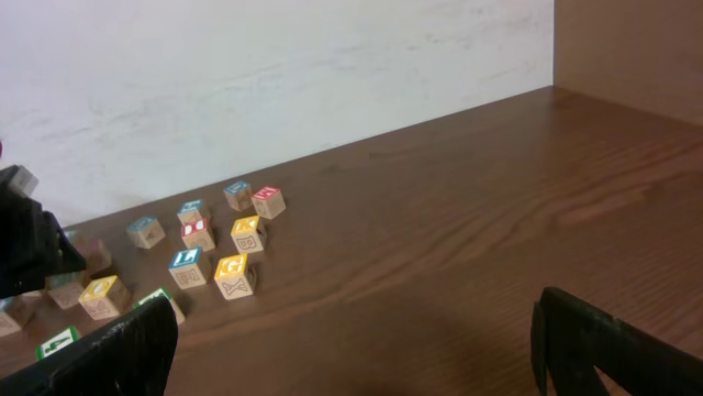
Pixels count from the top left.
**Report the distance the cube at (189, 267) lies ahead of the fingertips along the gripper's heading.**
About 9.1 inches along the axis.

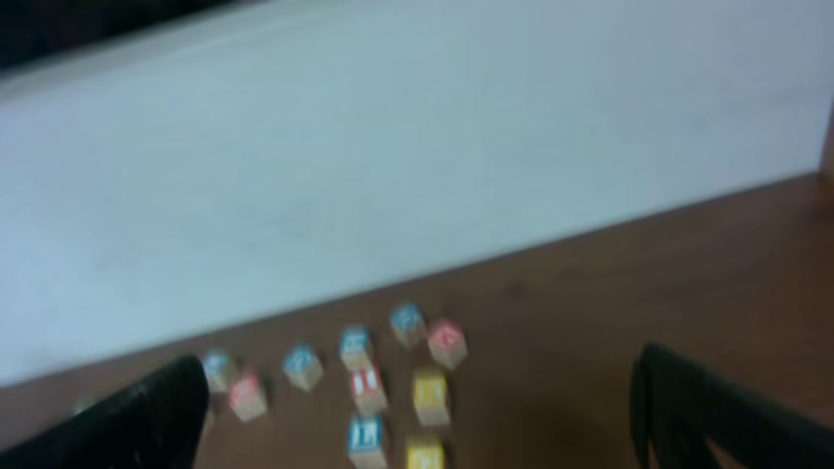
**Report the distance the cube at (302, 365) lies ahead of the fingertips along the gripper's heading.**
About 11.8 inches along the axis.

